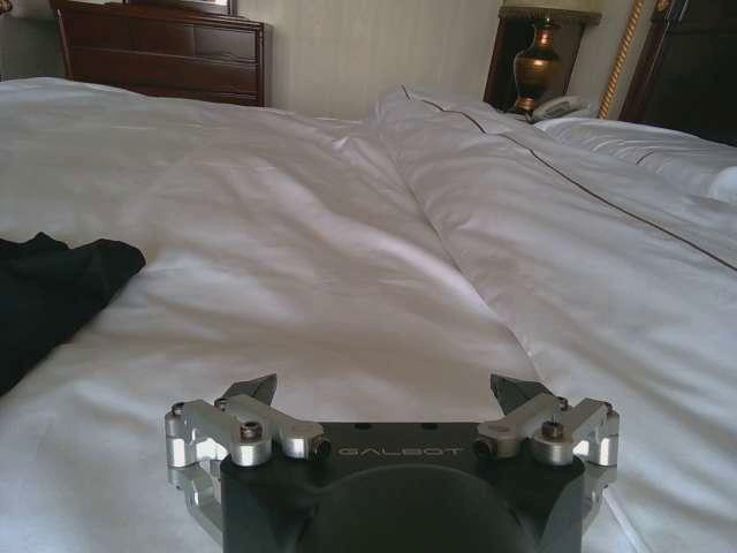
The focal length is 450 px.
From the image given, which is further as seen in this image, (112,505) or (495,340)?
(495,340)

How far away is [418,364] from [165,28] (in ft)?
9.634

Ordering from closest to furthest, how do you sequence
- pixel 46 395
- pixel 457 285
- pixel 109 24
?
pixel 46 395 < pixel 457 285 < pixel 109 24

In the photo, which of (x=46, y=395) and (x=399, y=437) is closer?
(x=399, y=437)

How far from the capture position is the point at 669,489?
23.1 cm

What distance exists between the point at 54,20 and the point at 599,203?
10.572 ft

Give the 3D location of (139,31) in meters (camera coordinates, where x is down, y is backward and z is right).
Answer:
(-1.430, -2.568, -1.283)

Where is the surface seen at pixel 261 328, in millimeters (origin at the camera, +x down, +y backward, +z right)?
(42, -389, -87)

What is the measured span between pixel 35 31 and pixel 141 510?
3.232 meters

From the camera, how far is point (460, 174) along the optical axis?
59.6 centimetres

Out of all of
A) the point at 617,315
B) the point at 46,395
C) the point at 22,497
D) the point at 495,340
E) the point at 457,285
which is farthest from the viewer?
the point at 457,285

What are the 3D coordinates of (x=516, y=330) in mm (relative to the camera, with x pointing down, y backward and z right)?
(40, -366, 124)

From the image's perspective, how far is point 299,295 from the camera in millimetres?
440

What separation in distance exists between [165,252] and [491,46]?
10.968 ft

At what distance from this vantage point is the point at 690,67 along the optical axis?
1.430 metres

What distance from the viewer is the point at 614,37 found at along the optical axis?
6.133ft

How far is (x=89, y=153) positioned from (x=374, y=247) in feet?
1.794

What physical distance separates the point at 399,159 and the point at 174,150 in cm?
41.2

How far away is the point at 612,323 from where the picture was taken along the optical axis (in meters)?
0.328

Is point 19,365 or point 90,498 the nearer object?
point 90,498

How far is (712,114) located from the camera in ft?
4.425

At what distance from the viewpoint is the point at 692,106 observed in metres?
1.417

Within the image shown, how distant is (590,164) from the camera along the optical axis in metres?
0.599
